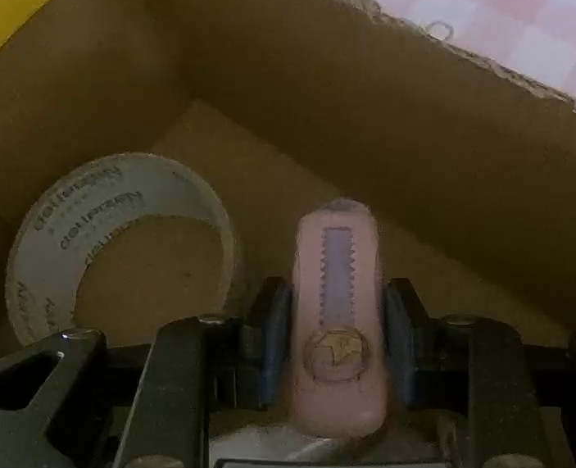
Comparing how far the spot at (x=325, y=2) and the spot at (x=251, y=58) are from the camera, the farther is the spot at (x=251, y=58).
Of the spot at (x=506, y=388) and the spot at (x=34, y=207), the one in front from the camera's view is the spot at (x=506, y=388).
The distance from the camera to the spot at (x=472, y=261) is 0.200 metres.
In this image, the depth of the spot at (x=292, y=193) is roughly 0.236 metres.
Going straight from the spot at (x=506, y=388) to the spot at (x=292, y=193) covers 0.166 metres.
